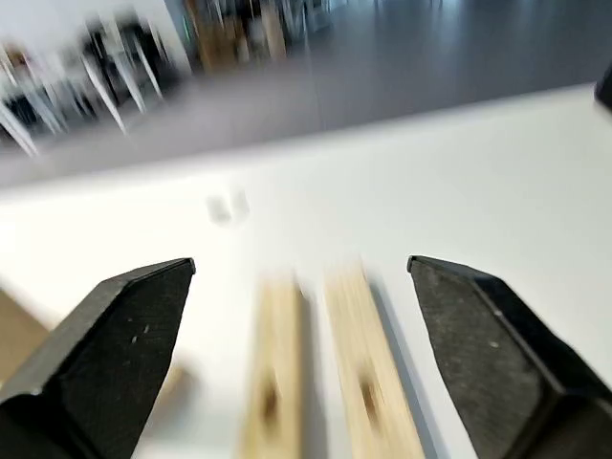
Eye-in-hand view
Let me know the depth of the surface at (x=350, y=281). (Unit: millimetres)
252 mm

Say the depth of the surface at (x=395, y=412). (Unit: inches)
6.8 in

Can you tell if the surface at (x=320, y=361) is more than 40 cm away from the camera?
no

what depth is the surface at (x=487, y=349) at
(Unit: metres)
0.062 m

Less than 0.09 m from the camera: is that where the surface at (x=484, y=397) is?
yes

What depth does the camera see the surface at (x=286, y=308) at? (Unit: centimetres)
24.4 cm

